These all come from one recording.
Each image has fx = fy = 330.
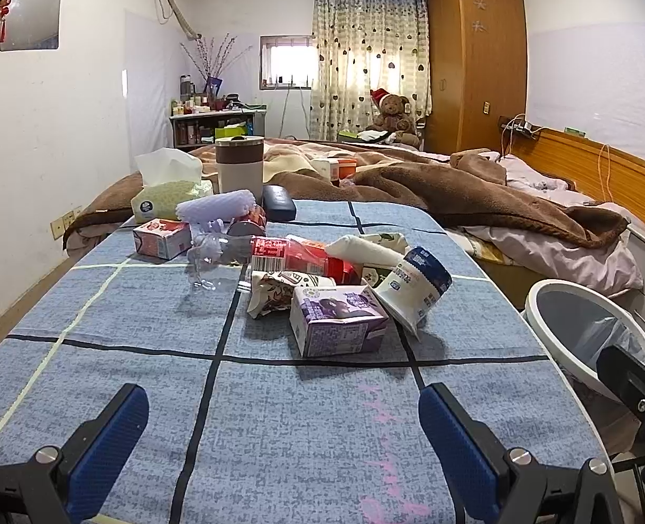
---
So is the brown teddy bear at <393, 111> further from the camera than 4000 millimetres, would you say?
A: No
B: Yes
A
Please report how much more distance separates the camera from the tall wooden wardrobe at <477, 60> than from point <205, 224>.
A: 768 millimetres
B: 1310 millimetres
B
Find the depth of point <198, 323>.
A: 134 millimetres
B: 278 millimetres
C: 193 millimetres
B
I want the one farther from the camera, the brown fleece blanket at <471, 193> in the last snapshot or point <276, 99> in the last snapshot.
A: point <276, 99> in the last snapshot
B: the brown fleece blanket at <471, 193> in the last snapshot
A
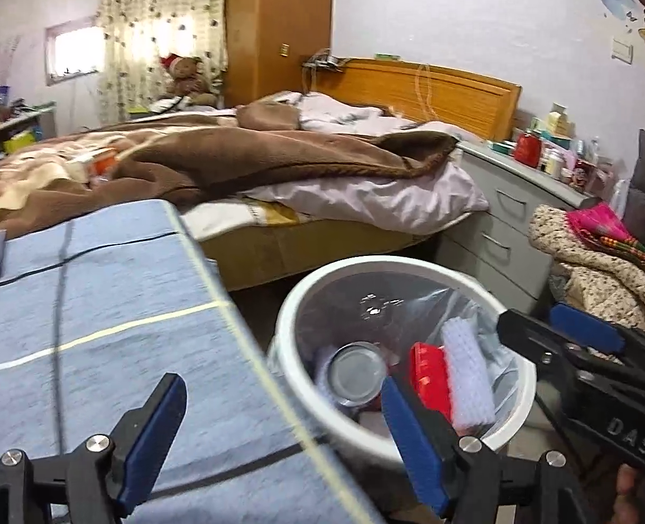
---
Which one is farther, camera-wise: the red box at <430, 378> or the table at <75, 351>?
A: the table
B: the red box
B
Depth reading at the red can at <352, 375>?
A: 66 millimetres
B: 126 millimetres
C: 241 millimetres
C
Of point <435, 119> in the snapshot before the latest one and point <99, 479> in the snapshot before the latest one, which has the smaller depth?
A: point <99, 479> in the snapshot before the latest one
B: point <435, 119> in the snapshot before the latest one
A
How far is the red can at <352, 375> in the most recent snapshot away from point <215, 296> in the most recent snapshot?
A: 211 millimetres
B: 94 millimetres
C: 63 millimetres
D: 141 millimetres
D
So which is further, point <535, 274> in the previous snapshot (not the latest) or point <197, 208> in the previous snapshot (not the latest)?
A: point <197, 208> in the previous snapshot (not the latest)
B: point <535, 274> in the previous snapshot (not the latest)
B
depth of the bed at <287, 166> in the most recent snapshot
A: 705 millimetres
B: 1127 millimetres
A
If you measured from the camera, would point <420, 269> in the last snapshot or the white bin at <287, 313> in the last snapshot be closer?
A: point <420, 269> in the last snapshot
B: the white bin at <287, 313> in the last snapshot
B
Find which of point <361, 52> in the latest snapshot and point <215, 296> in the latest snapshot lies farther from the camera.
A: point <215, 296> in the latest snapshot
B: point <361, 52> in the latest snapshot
B
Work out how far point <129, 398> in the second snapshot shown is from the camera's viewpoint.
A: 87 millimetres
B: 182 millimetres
B
